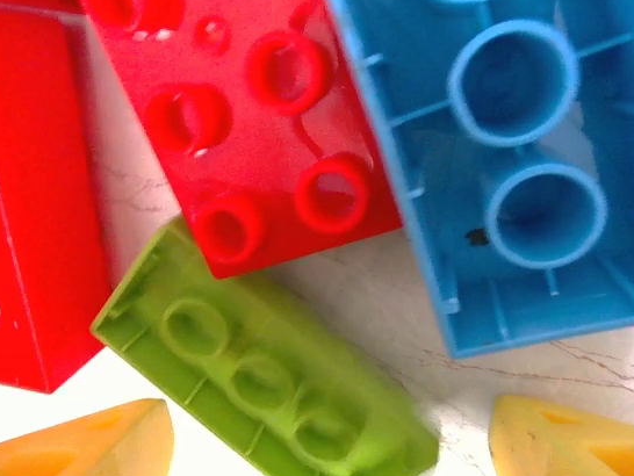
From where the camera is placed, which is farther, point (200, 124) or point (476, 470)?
point (476, 470)

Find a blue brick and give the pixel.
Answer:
(525,143)

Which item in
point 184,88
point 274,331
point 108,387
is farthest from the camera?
point 108,387

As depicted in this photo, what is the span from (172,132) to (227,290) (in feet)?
0.10

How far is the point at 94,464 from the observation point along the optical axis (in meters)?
0.06

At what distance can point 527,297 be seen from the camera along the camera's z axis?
0.212ft

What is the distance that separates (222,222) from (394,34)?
0.04 m

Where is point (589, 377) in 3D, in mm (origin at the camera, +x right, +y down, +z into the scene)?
(51, 26, 83)

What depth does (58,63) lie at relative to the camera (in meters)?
0.08

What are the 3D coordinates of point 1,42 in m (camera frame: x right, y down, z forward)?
(-0.046, -0.028, 0.067)

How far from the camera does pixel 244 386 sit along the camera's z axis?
0.288 feet

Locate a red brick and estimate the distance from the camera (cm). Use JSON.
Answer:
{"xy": [247, 98], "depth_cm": 6.0}

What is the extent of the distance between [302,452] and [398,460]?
0.02 meters

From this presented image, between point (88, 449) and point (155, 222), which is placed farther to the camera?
point (155, 222)

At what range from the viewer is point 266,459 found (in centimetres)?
9.0

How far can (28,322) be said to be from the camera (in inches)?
3.07

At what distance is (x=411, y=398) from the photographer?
0.09 meters

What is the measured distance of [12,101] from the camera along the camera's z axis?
0.07m

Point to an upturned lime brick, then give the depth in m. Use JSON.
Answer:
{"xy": [271, 388], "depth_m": 0.088}

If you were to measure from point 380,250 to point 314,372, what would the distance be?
0.03m
